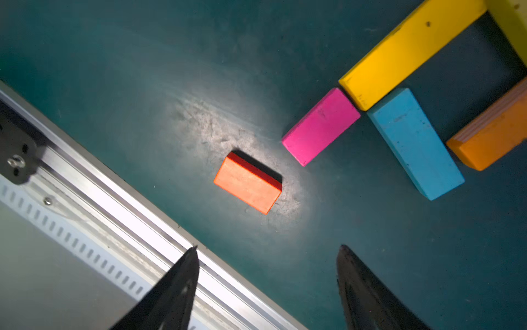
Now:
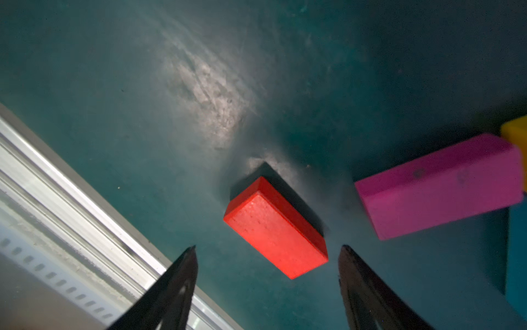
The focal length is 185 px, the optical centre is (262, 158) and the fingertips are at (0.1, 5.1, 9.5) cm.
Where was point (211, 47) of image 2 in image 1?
[187, 90]
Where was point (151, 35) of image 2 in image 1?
[159, 94]
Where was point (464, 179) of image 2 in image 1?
[324, 114]
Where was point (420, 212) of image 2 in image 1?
[313, 140]
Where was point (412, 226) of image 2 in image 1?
[314, 150]
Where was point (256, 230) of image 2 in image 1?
[233, 183]
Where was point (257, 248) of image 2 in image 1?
[237, 195]
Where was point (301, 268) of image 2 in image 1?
[268, 204]
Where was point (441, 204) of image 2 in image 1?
[321, 131]
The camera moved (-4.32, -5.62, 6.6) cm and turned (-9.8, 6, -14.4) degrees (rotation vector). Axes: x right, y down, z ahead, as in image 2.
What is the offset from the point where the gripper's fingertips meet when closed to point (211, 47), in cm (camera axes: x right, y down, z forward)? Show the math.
Same point in image 1: (187, 90)
Lens distortion: small, but non-square pixels can throw off triangulation
Depth by eye: about 8.5 cm
Right of the camera: about -2.4 cm
Down from the camera: about -4.8 cm
Offset = (right, down, depth) - fingertips = (-2.4, -4.8, 8.5) - (0.1, 5.1, 9.5) = (-2.5, -9.9, -1.0) cm
Is that point where the fingertips would close? no
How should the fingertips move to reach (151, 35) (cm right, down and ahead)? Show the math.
Same point in image 1: (159, 94)
Lens distortion: small, but non-square pixels can throw off triangulation
Depth by eye: about 8.6 cm
Right of the camera: about -5.2 cm
Down from the camera: about -5.4 cm
Offset = (right, down, depth) - fingertips = (-5.2, -5.4, 8.6) - (0.1, 5.1, 9.5) = (-5.3, -10.5, -0.9) cm
Is that point where the fingertips would close? no
